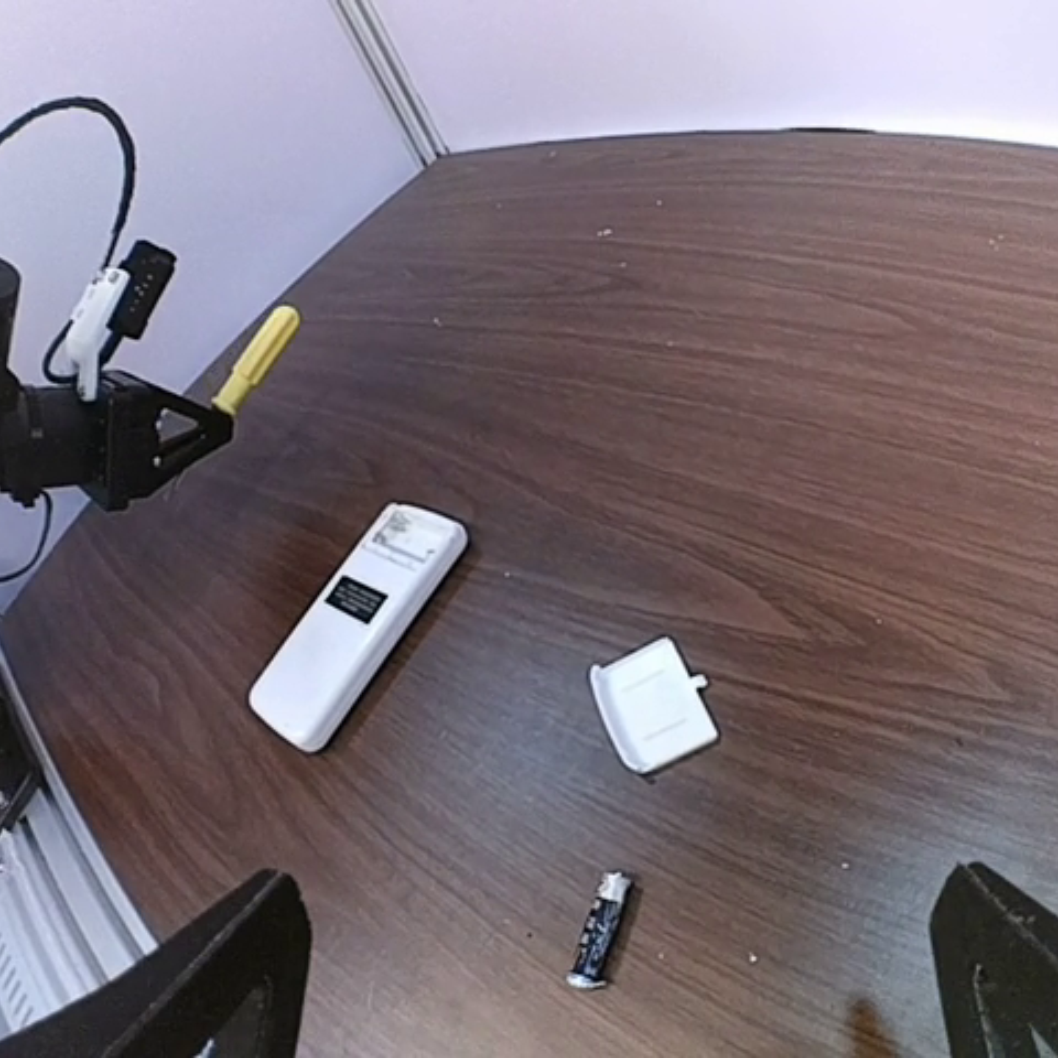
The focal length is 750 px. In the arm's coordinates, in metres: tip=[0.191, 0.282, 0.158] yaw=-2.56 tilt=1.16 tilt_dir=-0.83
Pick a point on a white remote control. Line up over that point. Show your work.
White remote control: pixel (402, 560)
Going straight down, the gripper lands at: (788, 995)
Error right in the picture: about -0.154 m
Error up in the picture: about 0.201 m
Picture right, in the arm's axes = (cos(yaw), sin(yaw)) = (cos(-2.56), sin(-2.56)) = (-0.836, -0.549)
Picture up, in the arm's axes = (-sin(yaw), cos(yaw)) = (0.549, -0.836)
Move = error right * picture right + error up * picture up = -0.154 * (-0.836, -0.549) + 0.201 * (0.549, -0.836) = (0.239, -0.083) m
New position = tip + move = (0.191, 0.282) + (0.239, -0.083) = (0.430, 0.199) m
Distance to move = sqrt(0.239^2 + (-0.083)^2) = 0.253 m
Already lined up (within 0.02 m)? 0.253 >= 0.02, so no
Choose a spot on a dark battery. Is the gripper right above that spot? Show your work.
Dark battery: pixel (607, 913)
Going straight down, the gripper lands at: (788, 995)
Error right in the picture: about -0.056 m
Error up in the picture: about 0.033 m
Picture right, in the arm's axes = (cos(yaw), sin(yaw)) = (cos(-2.56), sin(-2.56)) = (-0.836, -0.549)
Picture up, in the arm's axes = (-sin(yaw), cos(yaw)) = (0.549, -0.836)
Move = error right * picture right + error up * picture up = -0.056 * (-0.836, -0.549) + 0.033 * (0.549, -0.836) = (0.065, 0.003) m
New position = tip + move = (0.191, 0.282) + (0.065, 0.003) = (0.256, 0.285) m
Distance to move = sqrt(0.065^2 + 0.003^2) = 0.065 m
Lined up (within 0.02 m)? 0.065 >= 0.02, so no
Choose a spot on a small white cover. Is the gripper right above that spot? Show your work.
Small white cover: pixel (655, 717)
Going straight down, the gripper lands at: (788, 995)
Error right in the picture: about -0.038 m
Error up in the picture: about 0.108 m
Picture right, in the arm's axes = (cos(yaw), sin(yaw)) = (cos(-2.56), sin(-2.56)) = (-0.836, -0.549)
Picture up, in the arm's axes = (-sin(yaw), cos(yaw)) = (0.549, -0.836)
Move = error right * picture right + error up * picture up = -0.038 * (-0.836, -0.549) + 0.108 * (0.549, -0.836) = (0.091, -0.069) m
New position = tip + move = (0.191, 0.282) + (0.091, -0.069) = (0.282, 0.213) m
Distance to move = sqrt(0.091^2 + (-0.069)^2) = 0.114 m
Lined up (within 0.02 m)? 0.114 >= 0.02, so no
